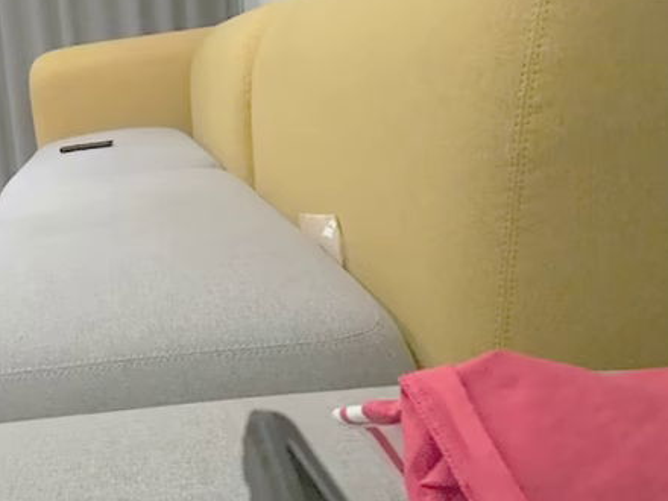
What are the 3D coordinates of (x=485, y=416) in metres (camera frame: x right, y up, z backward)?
(0.048, -0.055, -0.266)

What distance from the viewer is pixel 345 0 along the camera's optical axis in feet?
3.524

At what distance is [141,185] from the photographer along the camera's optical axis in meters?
1.397

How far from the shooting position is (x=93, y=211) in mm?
1168

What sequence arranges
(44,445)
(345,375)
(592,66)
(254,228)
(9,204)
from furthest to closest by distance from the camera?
(9,204)
(254,228)
(345,375)
(592,66)
(44,445)

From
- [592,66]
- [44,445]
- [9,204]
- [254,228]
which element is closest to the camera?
[44,445]

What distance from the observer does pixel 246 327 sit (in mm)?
708

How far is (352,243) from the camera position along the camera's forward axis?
98.2cm

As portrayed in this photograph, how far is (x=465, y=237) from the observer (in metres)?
0.698

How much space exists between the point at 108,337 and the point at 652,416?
503 mm

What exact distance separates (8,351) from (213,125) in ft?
5.144

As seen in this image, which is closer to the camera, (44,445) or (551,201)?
(44,445)

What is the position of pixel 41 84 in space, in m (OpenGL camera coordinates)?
(-1.078, 0.653, -2.784)

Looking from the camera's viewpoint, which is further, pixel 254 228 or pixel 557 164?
pixel 254 228

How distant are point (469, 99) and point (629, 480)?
1.522ft

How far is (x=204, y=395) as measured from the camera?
665mm

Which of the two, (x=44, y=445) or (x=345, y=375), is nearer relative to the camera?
(x=44, y=445)

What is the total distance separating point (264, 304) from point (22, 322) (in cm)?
24.0

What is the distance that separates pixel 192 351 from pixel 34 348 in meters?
0.150

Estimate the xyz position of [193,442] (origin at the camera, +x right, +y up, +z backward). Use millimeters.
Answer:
(-74, -106, -411)

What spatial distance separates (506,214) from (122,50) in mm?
2481

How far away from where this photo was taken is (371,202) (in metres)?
0.909

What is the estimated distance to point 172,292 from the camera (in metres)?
0.759
